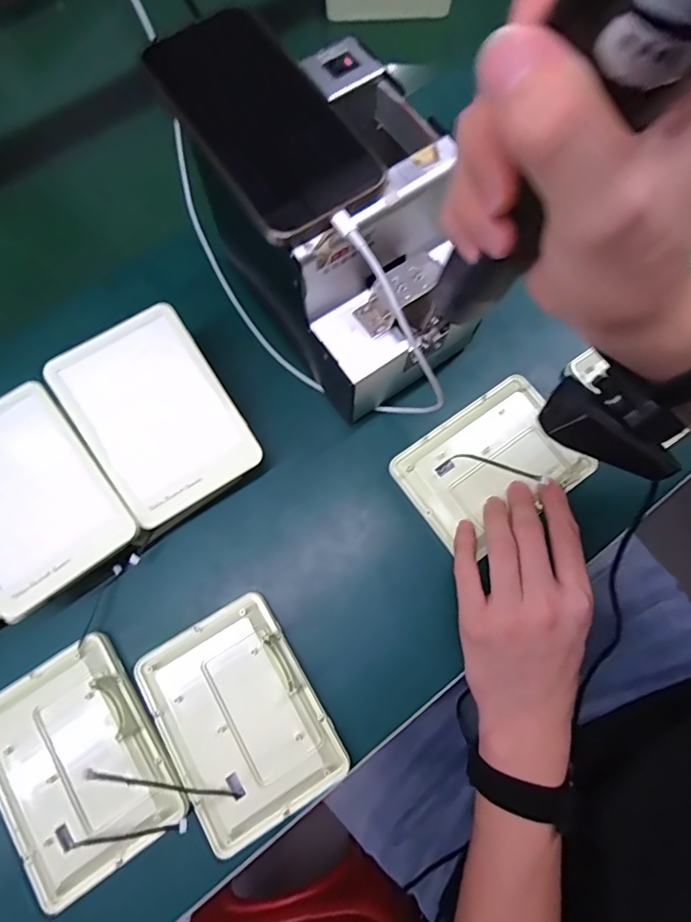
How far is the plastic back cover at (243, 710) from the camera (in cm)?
32.2
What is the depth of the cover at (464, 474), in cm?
37.2
